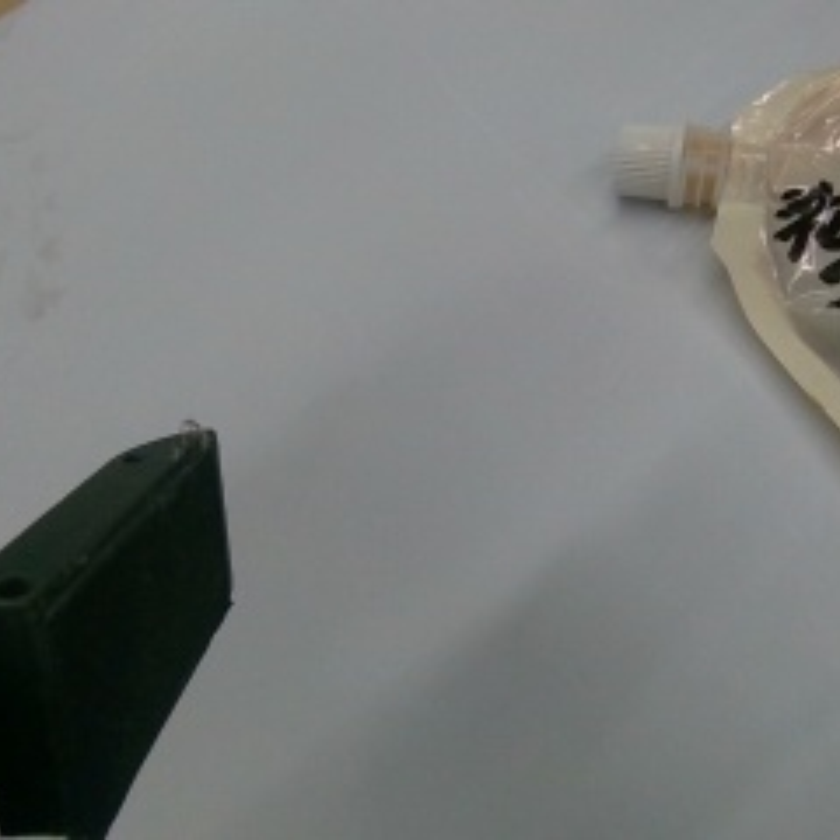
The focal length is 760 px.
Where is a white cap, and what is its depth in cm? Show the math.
Pixel: (652, 145)
Edges: (648, 196), (651, 126)
Size in pixels = sqrt((651 - 648)^2 + (196 - 126)^2) = 70 px
Actual size: about 1.6 cm
Depth = focal length * actual size / size in pixels = 760 * 1.6 / 70 = 17.4 cm
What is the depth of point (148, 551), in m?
0.08
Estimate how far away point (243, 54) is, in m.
0.27
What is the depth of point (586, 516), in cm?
15.6
